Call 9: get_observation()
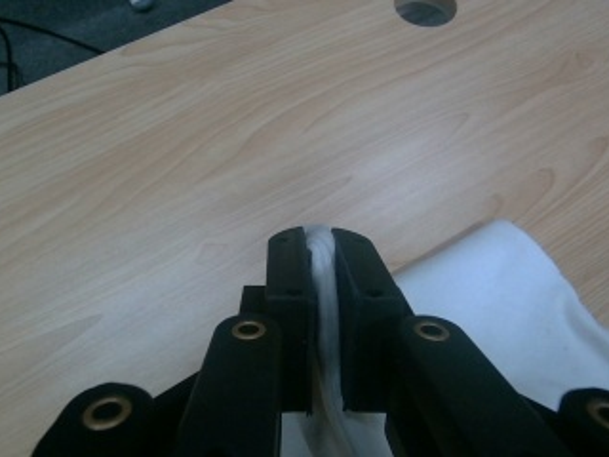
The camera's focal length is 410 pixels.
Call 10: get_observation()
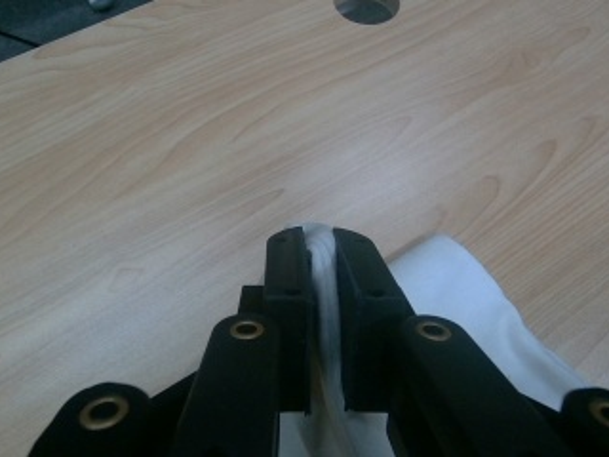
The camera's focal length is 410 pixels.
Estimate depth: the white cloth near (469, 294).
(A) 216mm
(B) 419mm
(A)
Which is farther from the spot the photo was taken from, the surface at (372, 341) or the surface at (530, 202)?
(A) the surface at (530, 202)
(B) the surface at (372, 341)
(A)
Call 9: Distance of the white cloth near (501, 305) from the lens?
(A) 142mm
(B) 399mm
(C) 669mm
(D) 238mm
(D)
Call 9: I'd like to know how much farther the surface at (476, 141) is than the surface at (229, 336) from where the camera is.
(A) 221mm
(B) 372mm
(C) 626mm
(A)
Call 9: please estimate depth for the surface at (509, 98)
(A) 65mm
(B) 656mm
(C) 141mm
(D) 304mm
(D)
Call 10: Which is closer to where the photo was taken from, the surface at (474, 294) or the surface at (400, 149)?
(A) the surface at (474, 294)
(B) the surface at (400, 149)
(A)
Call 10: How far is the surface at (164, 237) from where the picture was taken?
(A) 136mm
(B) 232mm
(B)
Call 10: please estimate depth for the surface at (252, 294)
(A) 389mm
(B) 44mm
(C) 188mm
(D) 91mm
(D)
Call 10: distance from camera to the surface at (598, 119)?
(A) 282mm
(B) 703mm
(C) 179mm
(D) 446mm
(A)
